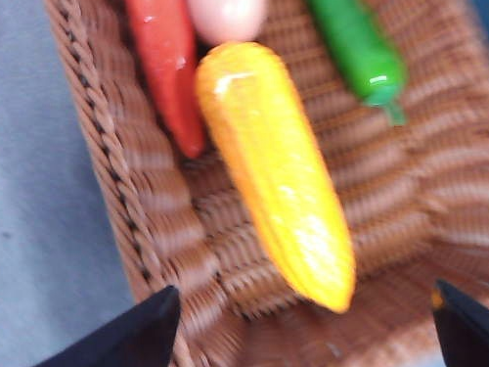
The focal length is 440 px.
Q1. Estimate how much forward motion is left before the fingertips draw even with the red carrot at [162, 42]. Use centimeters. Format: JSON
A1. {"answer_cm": 13.1}

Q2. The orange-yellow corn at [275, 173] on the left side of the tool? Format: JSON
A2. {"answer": true}

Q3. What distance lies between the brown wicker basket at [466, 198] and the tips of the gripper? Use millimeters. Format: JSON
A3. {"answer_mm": 156}

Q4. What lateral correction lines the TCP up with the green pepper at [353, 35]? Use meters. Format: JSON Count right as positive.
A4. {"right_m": 0.025}

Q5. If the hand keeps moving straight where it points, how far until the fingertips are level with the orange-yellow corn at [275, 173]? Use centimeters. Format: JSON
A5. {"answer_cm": 9.4}

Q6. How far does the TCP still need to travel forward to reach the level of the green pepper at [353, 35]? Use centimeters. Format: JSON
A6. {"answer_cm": 15.7}

